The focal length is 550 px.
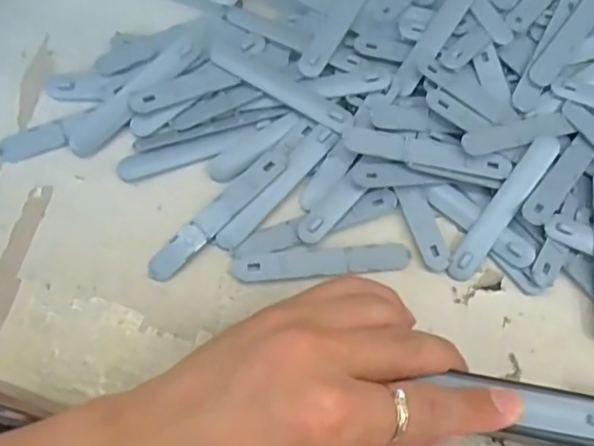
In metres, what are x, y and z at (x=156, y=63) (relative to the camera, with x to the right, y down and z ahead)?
(-0.082, -0.093, 0.328)

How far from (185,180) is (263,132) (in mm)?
52

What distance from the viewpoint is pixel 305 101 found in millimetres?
322

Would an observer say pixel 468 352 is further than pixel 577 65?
No

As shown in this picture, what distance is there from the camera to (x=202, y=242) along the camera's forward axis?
0.990 feet

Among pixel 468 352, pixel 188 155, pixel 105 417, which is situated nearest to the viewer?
pixel 105 417

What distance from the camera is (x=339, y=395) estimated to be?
0.193 m

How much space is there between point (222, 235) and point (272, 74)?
0.102m

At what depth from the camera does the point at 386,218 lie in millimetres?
308

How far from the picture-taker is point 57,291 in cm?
29.4

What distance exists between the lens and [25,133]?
0.324 m

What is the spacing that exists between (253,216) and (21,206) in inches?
4.93

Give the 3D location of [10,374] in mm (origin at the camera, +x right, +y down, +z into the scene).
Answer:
(-141, 74, 281)

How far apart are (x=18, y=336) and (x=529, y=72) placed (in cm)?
31.9

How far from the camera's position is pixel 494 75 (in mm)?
328

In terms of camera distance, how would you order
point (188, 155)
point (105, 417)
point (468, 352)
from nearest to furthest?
1. point (105, 417)
2. point (468, 352)
3. point (188, 155)

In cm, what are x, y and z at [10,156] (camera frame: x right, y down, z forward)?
(-15.9, -3.7, 31.8)

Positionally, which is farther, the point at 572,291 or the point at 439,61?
the point at 439,61

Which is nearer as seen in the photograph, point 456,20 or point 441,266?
point 441,266

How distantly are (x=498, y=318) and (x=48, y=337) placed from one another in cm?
23.3

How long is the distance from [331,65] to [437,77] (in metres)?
0.063

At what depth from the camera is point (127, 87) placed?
0.323m

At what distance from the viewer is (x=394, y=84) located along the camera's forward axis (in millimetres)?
322
